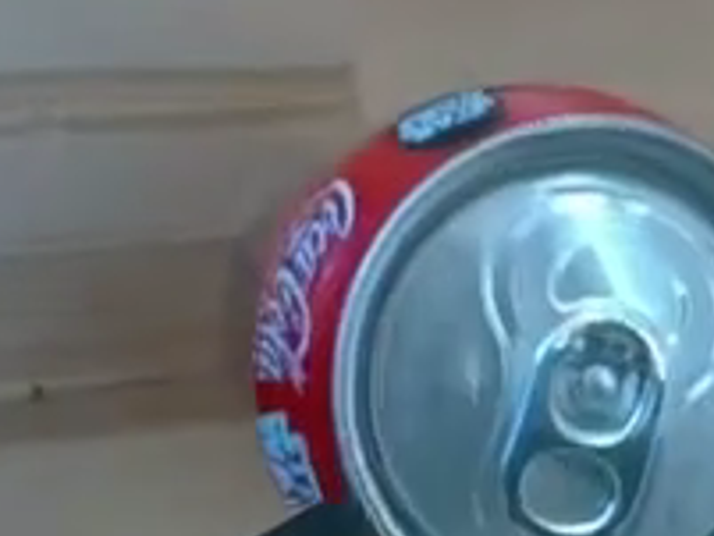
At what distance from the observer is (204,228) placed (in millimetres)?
231

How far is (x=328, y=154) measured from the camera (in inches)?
9.22

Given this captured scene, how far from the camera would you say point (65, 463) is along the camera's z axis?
228mm

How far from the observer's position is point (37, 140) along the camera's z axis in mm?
227

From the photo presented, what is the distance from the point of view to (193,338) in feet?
0.757

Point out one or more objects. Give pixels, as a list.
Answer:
- red Coca-Cola can (538, 367)

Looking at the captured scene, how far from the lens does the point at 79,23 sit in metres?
0.228

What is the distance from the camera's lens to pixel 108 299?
0.229 m
